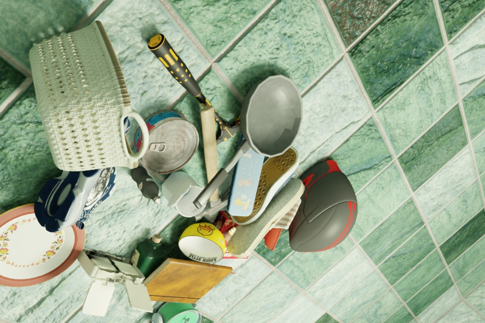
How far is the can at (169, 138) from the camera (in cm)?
101.8
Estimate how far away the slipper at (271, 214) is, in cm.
124.2
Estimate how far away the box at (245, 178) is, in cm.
114.9
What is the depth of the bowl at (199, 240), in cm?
123.0
